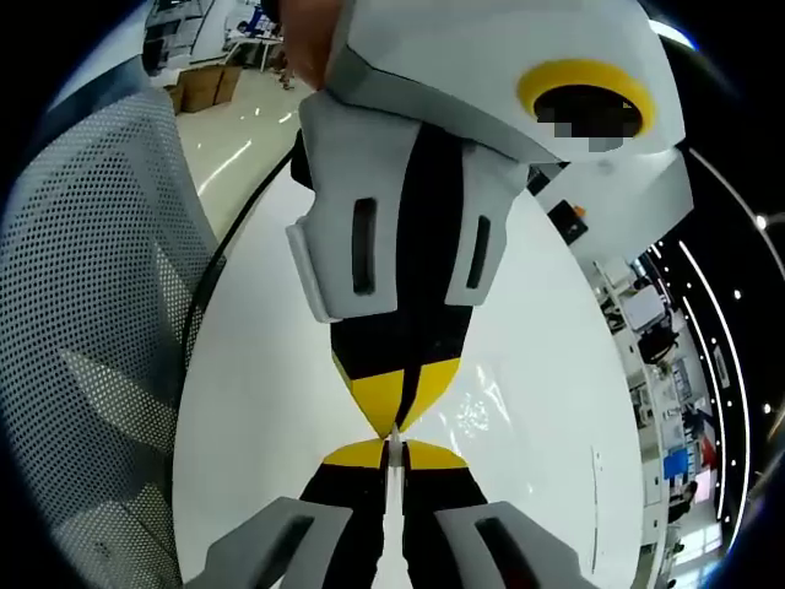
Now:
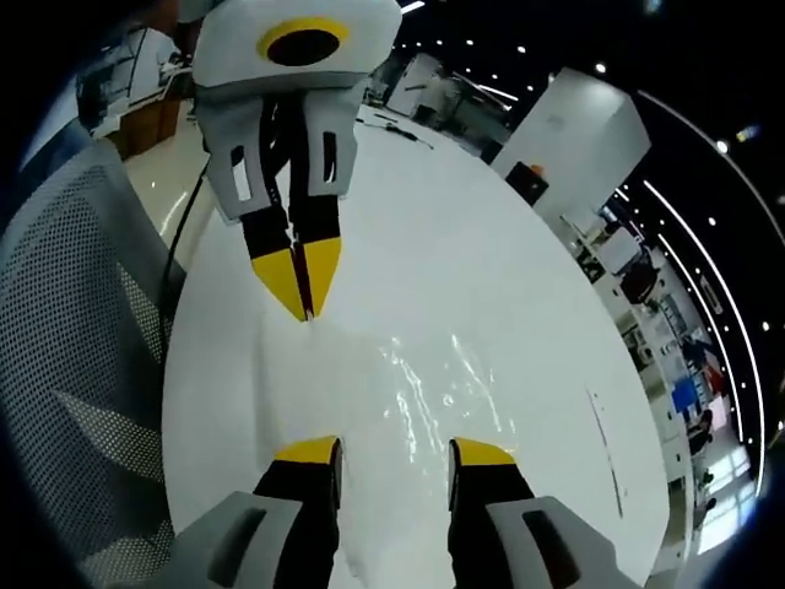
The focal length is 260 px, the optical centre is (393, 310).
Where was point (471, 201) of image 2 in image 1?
[516, 235]
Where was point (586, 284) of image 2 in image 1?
[607, 335]
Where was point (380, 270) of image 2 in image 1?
hidden
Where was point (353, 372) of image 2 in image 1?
hidden
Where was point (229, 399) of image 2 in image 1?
[257, 411]
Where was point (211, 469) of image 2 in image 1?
[225, 480]
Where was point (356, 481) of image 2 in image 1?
hidden
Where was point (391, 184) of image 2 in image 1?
hidden
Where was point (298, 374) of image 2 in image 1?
[334, 396]
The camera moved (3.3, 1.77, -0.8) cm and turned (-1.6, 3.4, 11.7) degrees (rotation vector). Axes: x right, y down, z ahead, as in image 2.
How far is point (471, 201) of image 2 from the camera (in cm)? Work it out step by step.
In image 1: (516, 235)
Lens distortion: too large to triangulate
Depth by eye ~ 65.1 cm
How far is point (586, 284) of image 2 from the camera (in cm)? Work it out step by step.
In image 1: (607, 335)
Lens distortion: too large to triangulate
Depth by eye ~ 84.2 cm
